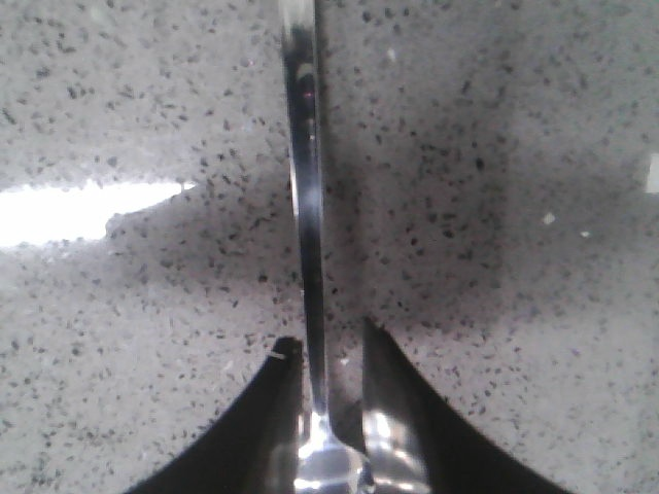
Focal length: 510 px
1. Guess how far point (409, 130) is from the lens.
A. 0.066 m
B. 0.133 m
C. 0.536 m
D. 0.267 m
B
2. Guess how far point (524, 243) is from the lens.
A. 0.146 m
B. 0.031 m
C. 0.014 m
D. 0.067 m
A
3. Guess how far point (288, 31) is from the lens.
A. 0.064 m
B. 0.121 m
B
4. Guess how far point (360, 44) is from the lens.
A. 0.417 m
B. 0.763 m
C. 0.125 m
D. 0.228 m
C
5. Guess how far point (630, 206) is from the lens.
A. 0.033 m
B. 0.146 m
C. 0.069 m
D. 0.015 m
B
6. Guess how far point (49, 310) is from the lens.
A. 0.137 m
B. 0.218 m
A
